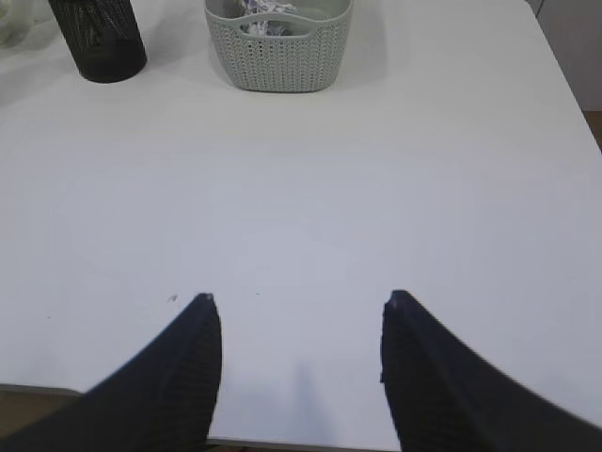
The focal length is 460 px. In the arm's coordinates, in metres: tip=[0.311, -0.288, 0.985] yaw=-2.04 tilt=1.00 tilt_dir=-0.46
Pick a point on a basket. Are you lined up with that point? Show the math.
Basket: pixel (279, 42)
Going straight down, the gripper lands at: (295, 427)
Error right in the picture ≈ -0.013 m
Error up in the picture ≈ 0.339 m
Picture right, in the arm's axes = (cos(yaw), sin(yaw)) = (cos(-2.04), sin(-2.04)) = (-0.452, -0.892)
Picture up, in the arm's axes = (-sin(yaw), cos(yaw)) = (0.892, -0.452)
Move = error right * picture right + error up * picture up = -0.013 * (-0.452, -0.892) + 0.339 * (0.892, -0.452) = (0.308, -0.142) m
Goal = tip + move = (0.311, -0.288) + (0.308, -0.142) = (0.619, -0.430) m
Length of the move = sqrt(0.308^2 + (-0.142)^2) = 0.339 m
Lined up (within 0.02 m)? 0.339 >= 0.02, so no
